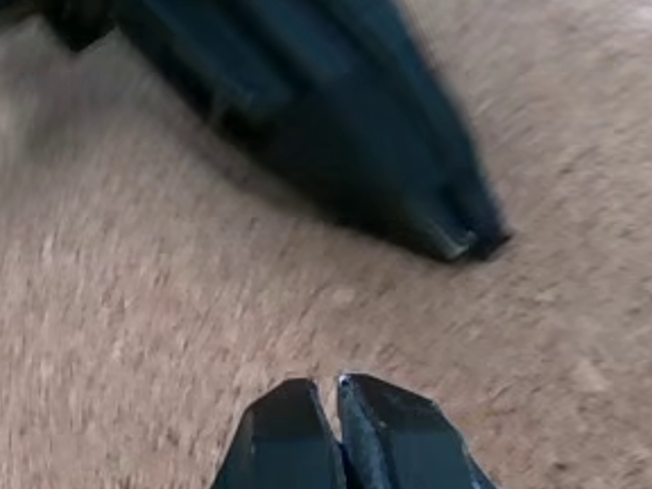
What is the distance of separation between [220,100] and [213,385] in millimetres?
41

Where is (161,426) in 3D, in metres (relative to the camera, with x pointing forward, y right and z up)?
(0.119, -0.022, -0.025)

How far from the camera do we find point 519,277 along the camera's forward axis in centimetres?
13.3

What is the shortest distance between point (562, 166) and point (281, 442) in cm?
8.6

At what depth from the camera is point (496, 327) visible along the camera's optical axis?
0.416 ft

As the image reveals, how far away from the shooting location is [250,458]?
0.077 metres

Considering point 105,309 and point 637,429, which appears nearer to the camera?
point 637,429

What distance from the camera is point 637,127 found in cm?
15.4

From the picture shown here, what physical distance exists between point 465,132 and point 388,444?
0.064m

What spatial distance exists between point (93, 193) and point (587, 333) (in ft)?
0.275

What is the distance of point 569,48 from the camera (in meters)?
0.171

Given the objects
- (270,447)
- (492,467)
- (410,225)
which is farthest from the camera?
(410,225)

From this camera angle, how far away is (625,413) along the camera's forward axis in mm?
116

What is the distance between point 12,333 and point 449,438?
78 mm

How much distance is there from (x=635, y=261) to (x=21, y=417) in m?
0.091

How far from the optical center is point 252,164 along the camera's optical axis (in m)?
0.155

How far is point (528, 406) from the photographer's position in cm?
11.8

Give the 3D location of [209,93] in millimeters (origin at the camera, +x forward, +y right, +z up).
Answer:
(135, -18, 22)

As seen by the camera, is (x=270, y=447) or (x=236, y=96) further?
(x=236, y=96)

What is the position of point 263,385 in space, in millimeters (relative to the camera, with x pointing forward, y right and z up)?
(122, -9, -20)

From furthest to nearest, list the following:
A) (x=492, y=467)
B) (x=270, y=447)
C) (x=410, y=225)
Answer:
(x=410, y=225), (x=492, y=467), (x=270, y=447)

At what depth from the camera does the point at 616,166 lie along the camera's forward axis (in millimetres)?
148
